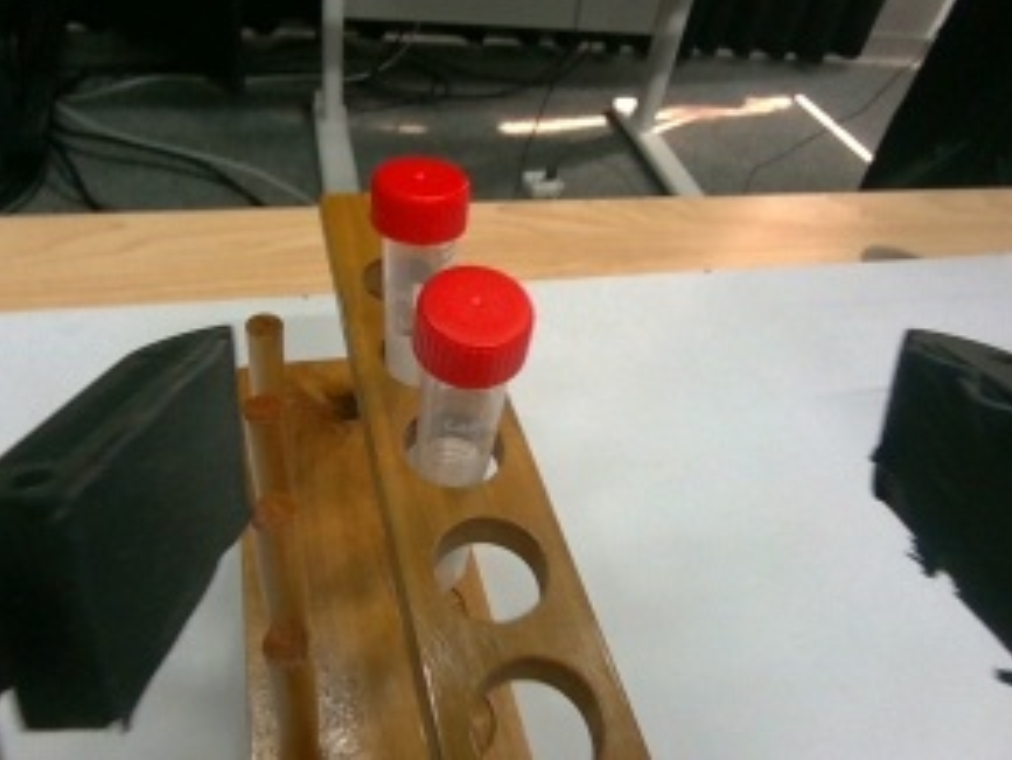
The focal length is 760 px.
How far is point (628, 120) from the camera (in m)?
1.839
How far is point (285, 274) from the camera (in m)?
0.369
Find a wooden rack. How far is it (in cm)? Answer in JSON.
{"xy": [383, 653], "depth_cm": 20.3}
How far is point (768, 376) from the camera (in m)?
0.334
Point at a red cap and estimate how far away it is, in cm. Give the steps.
Pixel: (470, 330)
Endpoints: (474, 267), (474, 387)
Apparent size = 387 - 267 = 120 px
Actual size ≈ 2.2 cm
Depth = focal length × actual size / apparent size = 760 × 2.2 / 120 = 13.9 cm
